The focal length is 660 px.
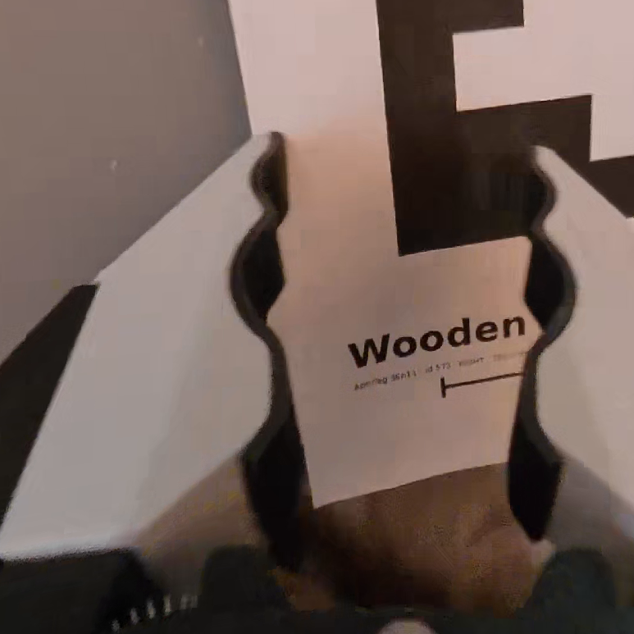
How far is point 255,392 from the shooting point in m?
0.082

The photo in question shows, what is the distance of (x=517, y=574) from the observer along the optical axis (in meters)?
0.264

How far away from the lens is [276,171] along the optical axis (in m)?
0.129

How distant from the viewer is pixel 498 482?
26.6 cm

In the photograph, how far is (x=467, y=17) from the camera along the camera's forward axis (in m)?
0.149
